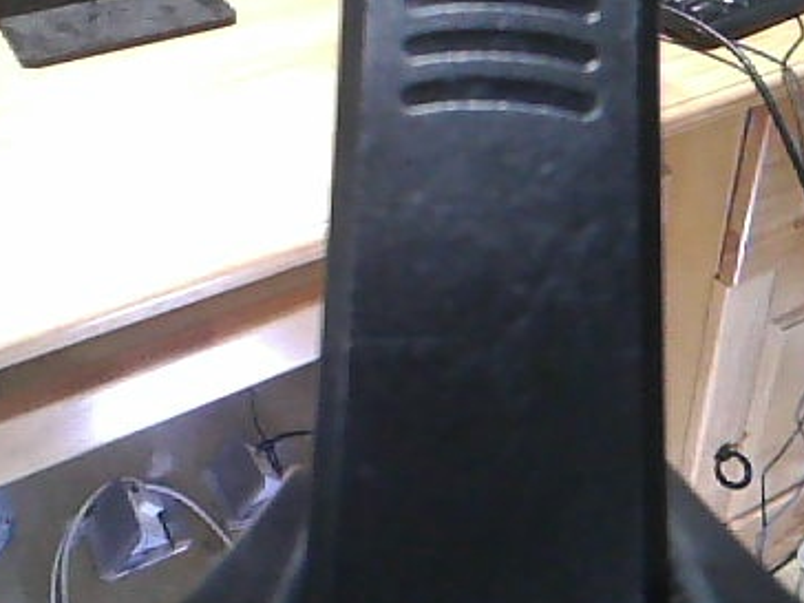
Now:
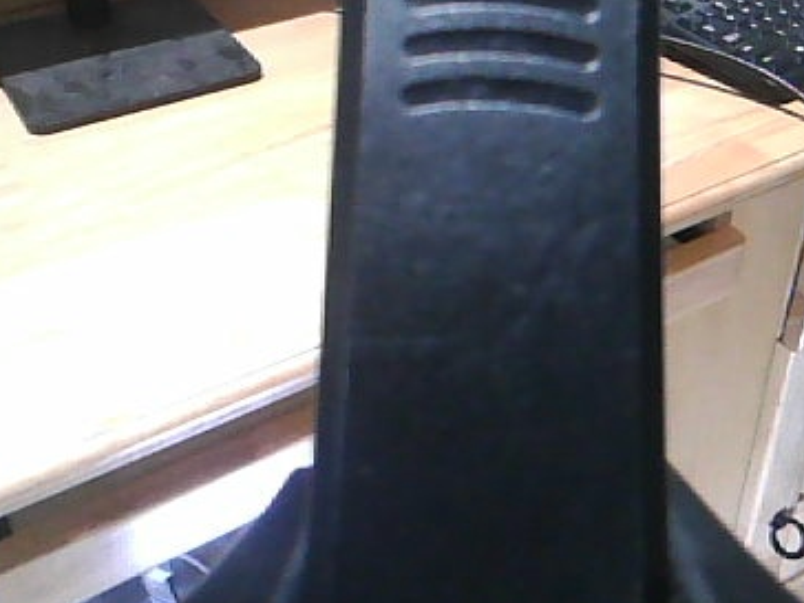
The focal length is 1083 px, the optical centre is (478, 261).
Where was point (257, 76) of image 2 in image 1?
[231, 20]
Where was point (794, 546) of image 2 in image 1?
[737, 478]
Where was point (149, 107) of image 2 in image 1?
[131, 45]
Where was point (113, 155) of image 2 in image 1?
[96, 86]
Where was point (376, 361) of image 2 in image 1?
moved
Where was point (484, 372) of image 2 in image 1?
moved
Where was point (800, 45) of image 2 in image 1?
out of view
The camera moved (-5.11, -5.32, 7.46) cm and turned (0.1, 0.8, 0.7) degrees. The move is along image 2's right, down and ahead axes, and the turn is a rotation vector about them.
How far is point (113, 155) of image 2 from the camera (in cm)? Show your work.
Match in image 1: (96, 86)
Lens distortion: small
Corrected for the turn = (96, 86) rotated by (-0.1, -0.8, -0.7) degrees = (77, 92)
Parallax in y = 92 − 155 = -63 px
Pixels from centre = 92 − 261 = -169 px
Depth = (focal length × move down − pixels from centre × move ahead) / parallax = (1083 × (-5.32) − (-169) × 7.46) / (-63) = (-5761.56 − (-1260.74)) / (-63) = -4500.82 / (-63) = 71.4 cm
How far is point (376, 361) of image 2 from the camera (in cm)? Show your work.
Match in image 1: it moved, so can't triangulate
Depth ≈ 9.9 cm
